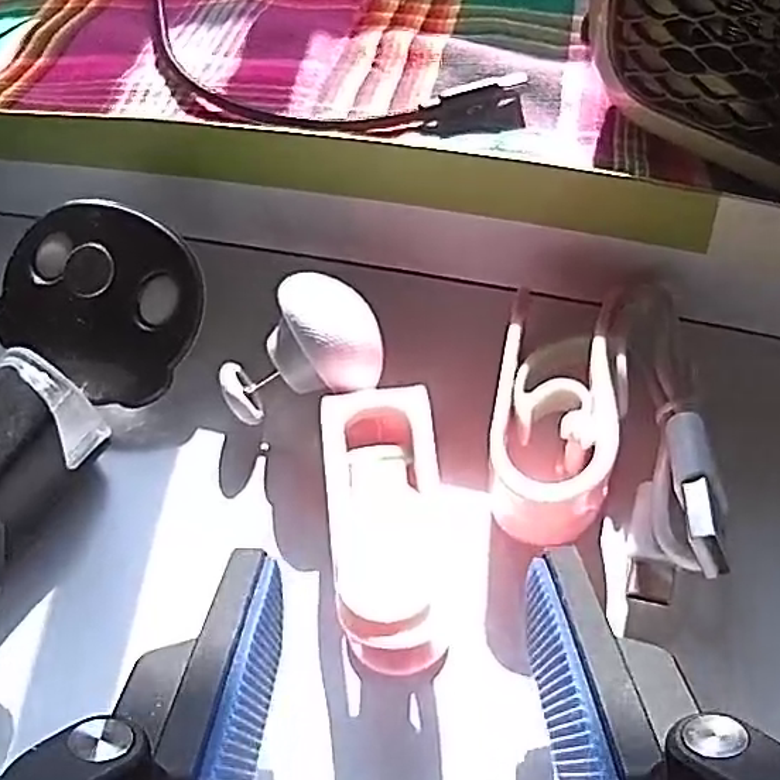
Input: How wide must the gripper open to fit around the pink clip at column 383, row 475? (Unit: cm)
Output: I'd put it at 1.6 cm.
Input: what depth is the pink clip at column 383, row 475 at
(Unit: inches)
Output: About 5.4 in from the camera.
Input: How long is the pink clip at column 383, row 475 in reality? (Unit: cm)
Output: 4.7 cm, roughly.
